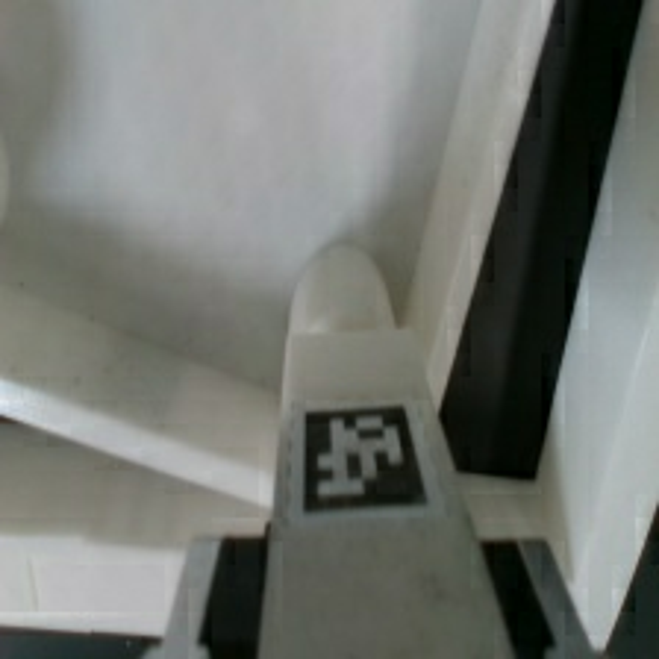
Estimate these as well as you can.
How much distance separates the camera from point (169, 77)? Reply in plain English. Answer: The distance between the lens and point (169, 77) is 12.8 cm.
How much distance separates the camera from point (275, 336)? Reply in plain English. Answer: The distance between the lens and point (275, 336) is 15.0 cm.
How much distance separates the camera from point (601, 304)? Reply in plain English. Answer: The distance between the lens and point (601, 304) is 14.3 cm.
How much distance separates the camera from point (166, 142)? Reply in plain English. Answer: The distance between the lens and point (166, 142) is 13.2 cm.
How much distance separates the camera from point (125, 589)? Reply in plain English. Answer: The distance between the lens and point (125, 589) is 14.0 cm.
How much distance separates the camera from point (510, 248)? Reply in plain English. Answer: The distance between the lens and point (510, 248) is 14.9 cm.
